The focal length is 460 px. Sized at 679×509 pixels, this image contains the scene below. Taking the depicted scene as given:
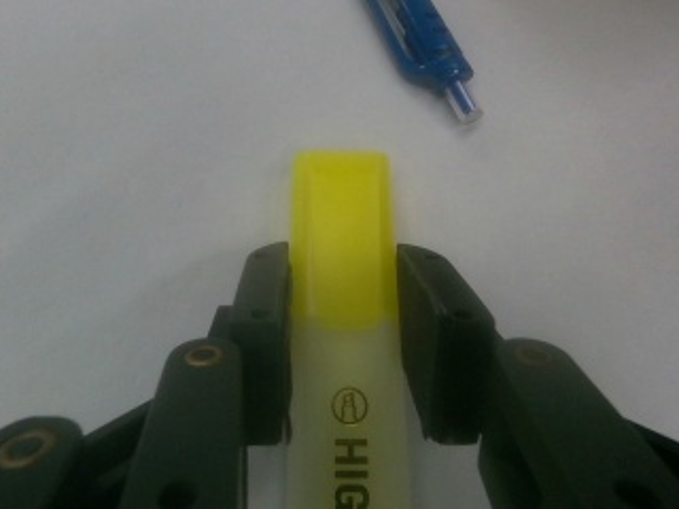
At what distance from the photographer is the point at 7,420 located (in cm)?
9.7

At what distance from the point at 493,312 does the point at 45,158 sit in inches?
4.80

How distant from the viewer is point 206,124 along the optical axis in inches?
4.81

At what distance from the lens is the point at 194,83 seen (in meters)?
0.125

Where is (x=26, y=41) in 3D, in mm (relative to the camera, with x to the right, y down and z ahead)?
(-88, -60, 122)

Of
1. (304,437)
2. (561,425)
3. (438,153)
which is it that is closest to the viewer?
(561,425)

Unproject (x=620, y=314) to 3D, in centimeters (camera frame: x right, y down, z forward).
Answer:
(7.1, 1.5, 12.2)

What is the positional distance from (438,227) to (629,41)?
3.44 inches

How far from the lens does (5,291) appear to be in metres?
0.104

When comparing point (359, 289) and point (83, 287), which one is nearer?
point (359, 289)

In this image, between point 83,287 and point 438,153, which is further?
point 438,153

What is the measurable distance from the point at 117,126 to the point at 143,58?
0.022 metres

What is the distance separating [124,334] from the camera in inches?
4.15

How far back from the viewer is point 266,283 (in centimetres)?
8.1

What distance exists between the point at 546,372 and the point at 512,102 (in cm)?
9.3

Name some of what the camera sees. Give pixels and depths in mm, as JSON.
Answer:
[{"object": "highlighter", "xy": [342, 225], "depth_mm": 88}]

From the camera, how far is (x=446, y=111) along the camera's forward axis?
5.19 inches

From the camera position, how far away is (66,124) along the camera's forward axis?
0.385 feet
